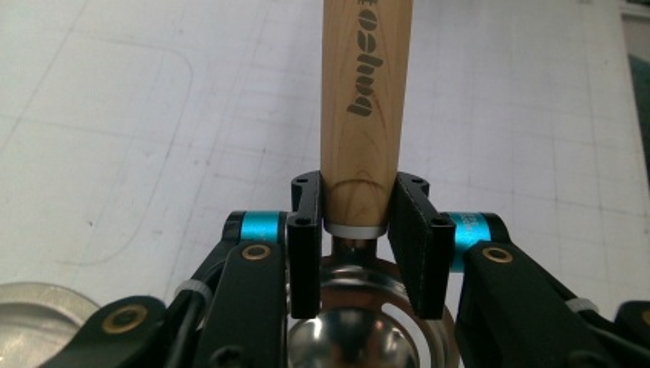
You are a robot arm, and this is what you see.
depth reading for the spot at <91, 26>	22.9 cm.
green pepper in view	No.
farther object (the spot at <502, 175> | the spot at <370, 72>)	The spot at <502, 175>.
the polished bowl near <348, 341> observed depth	8.1 cm.
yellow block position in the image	Can't see any yellow block.
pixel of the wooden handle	<365, 108>
